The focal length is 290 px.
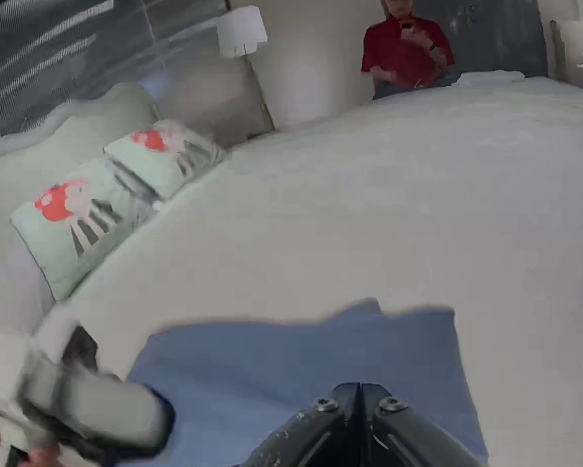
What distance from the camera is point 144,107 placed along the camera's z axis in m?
1.513

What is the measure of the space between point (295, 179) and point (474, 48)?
264.0 centimetres

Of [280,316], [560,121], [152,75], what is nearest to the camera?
[280,316]

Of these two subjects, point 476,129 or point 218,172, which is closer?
point 476,129

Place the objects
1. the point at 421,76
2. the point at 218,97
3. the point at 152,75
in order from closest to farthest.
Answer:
the point at 421,76
the point at 152,75
the point at 218,97

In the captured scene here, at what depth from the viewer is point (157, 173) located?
105.7 cm

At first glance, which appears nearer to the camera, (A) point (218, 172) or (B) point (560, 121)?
(B) point (560, 121)

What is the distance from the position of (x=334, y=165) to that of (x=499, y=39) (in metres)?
2.696

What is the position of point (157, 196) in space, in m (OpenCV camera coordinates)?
(-0.514, -0.147, 1.046)

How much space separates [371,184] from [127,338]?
367mm

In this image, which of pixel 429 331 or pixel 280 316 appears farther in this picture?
pixel 280 316

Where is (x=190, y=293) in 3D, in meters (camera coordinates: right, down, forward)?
(-0.121, 0.066, 0.329)

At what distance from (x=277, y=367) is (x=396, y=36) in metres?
1.805

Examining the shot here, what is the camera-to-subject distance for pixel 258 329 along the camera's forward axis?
225 mm

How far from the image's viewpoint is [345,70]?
2.410 m

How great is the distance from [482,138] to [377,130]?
28.6 centimetres

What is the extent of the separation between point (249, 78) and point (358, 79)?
103.9cm

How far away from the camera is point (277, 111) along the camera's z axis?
2.810 meters

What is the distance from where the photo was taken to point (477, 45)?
190.2cm

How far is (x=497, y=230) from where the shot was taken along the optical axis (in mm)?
199

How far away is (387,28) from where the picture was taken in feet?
4.576

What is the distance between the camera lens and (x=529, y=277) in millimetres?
148

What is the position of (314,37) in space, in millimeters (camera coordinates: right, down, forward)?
(106, -1831, 2353)
